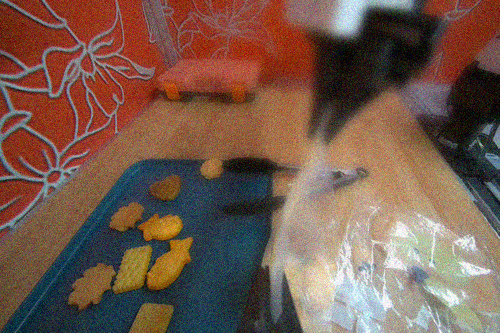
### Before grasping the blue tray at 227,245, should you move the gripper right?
No

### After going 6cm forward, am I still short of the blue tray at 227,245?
Yes

